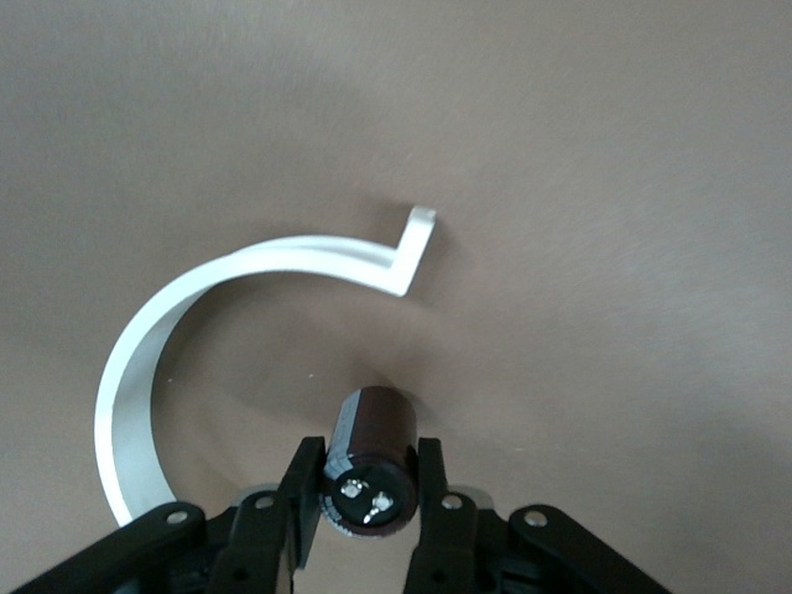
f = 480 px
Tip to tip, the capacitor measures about 0.05 meters.
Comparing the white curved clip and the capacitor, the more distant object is the white curved clip.
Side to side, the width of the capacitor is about 0.03 meters.
